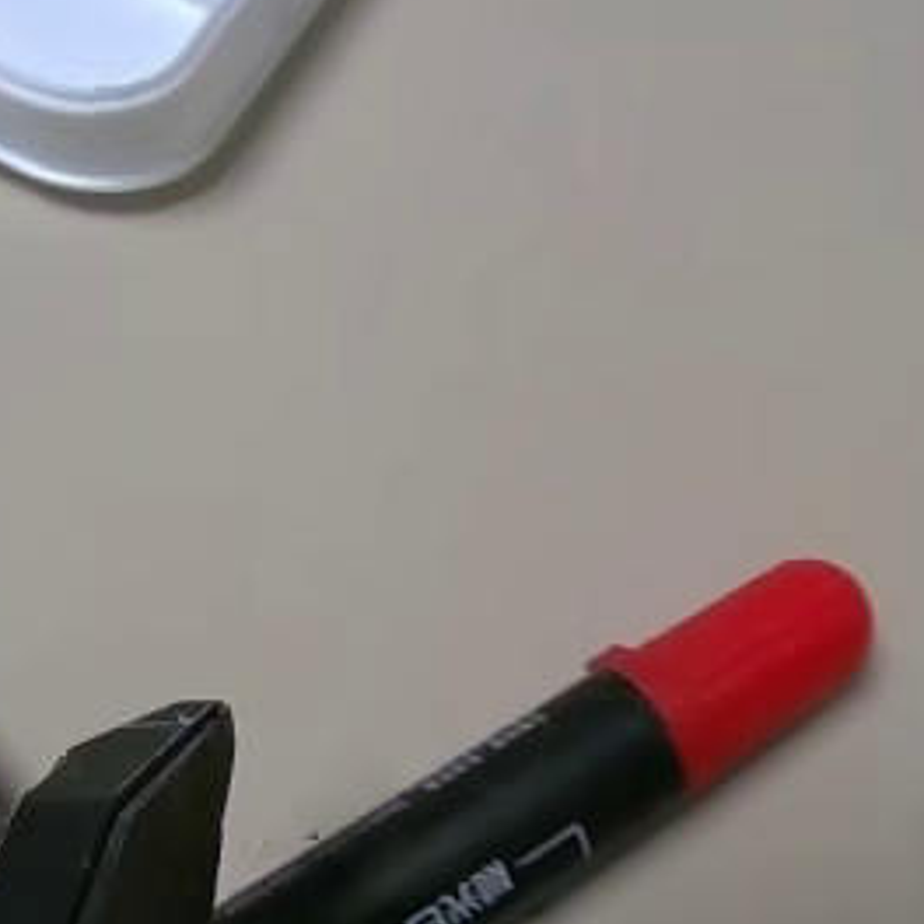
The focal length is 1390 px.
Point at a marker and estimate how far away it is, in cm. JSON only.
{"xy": [509, 834], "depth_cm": 15.2}
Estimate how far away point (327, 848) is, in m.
0.151
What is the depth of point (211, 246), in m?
0.186
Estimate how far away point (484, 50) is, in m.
0.201
